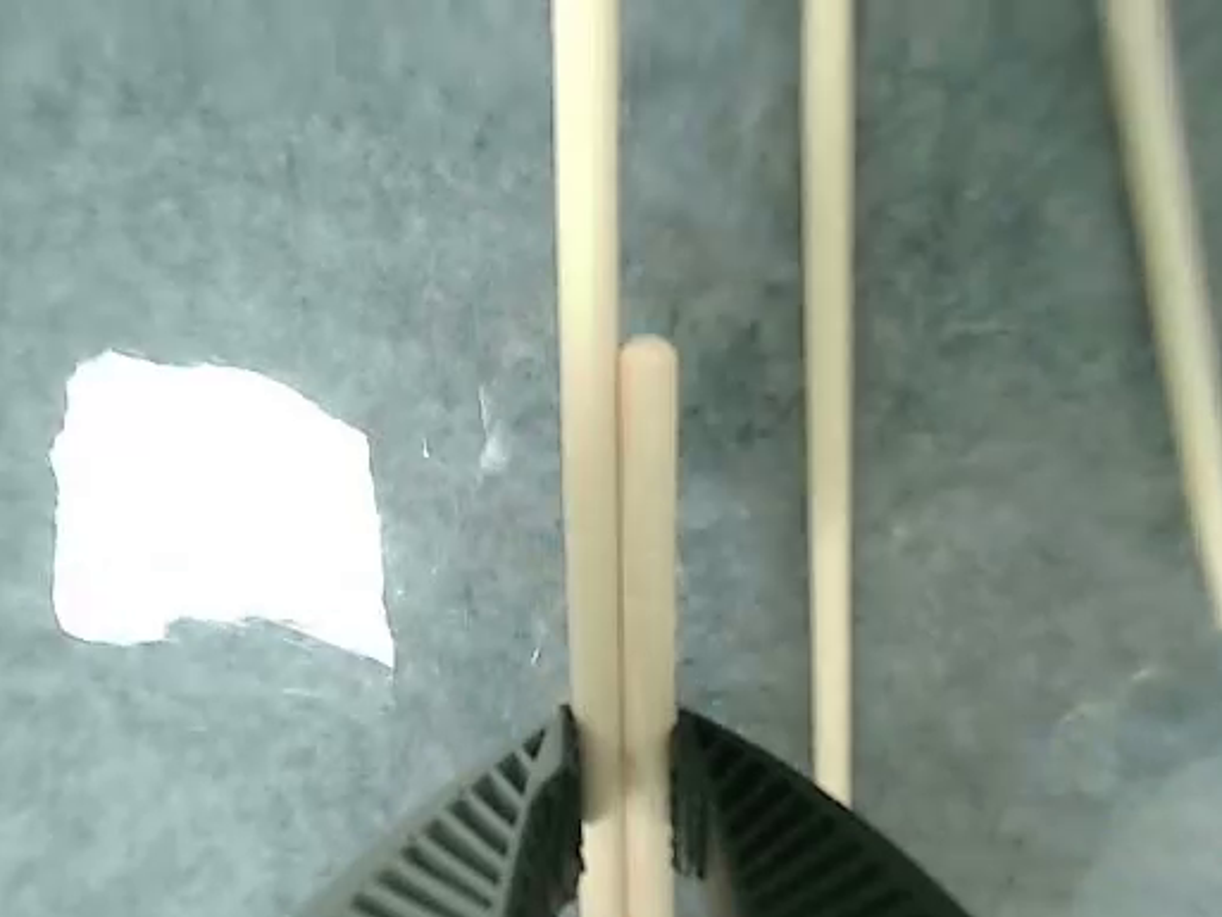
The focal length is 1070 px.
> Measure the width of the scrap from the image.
1.8 inches
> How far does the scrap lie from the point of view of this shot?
6.3 inches
